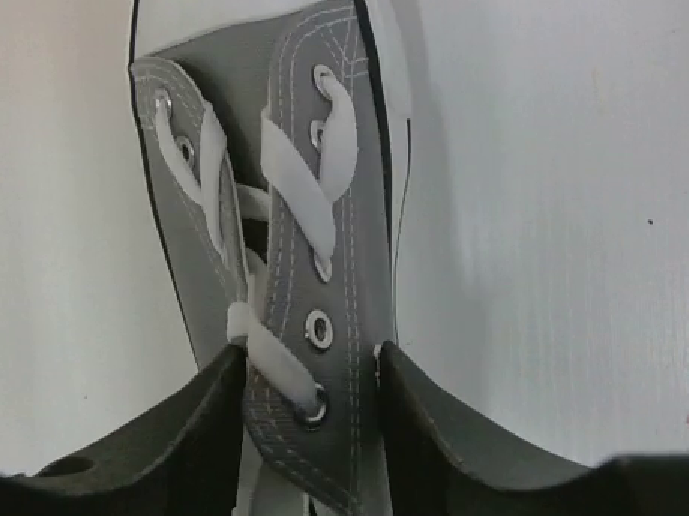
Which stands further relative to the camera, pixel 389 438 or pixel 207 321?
pixel 207 321

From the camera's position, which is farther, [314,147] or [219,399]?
[314,147]

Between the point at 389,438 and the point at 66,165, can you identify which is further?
the point at 66,165

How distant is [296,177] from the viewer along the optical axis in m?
0.141

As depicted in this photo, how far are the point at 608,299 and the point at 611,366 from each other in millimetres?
20

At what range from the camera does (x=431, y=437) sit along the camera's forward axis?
0.086 m

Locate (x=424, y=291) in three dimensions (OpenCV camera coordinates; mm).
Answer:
(26, 11, 192)

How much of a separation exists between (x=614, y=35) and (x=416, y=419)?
0.438 ft

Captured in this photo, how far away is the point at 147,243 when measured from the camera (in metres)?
0.229

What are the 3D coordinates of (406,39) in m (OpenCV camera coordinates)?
(0.020, -0.070, 0.190)

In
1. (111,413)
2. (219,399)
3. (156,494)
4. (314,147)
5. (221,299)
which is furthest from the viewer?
(111,413)

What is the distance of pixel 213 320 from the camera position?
0.565 feet

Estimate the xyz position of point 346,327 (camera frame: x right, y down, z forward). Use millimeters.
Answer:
(0, 17, 143)

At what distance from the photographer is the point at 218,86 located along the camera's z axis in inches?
6.47

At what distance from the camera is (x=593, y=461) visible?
176 millimetres

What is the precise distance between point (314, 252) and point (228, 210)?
3.1 centimetres

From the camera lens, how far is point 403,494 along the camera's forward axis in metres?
0.104

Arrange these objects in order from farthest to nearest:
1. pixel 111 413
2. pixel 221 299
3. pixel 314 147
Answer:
pixel 111 413 → pixel 221 299 → pixel 314 147

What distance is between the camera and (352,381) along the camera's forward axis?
5.55 inches

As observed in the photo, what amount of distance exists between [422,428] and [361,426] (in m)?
0.053

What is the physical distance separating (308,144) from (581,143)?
83 millimetres

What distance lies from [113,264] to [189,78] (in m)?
0.101

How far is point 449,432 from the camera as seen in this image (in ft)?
0.290
